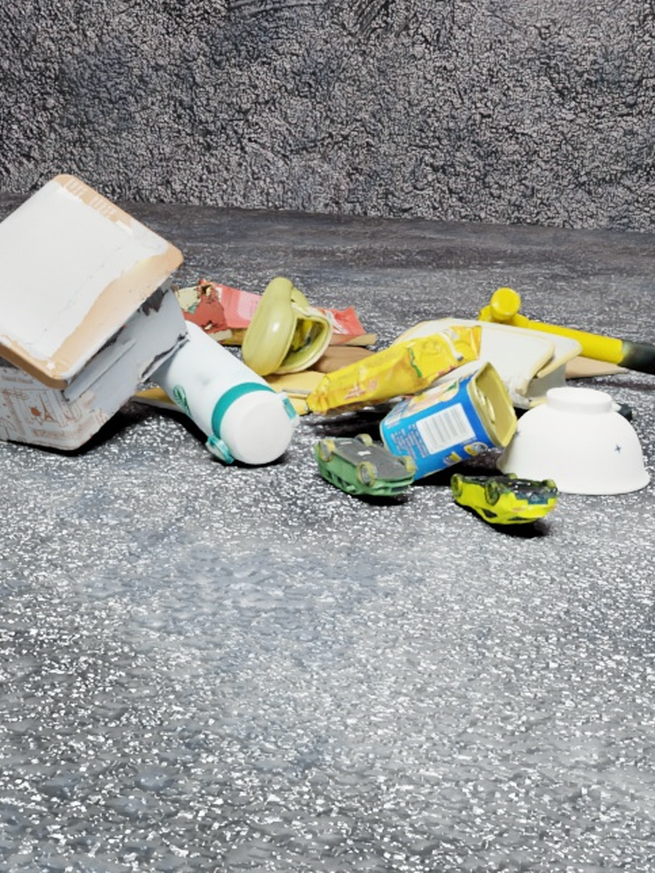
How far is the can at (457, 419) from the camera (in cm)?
95.9
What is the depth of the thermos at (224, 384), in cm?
105.5
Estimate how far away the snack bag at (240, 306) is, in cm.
146.2
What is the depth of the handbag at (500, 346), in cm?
116.8
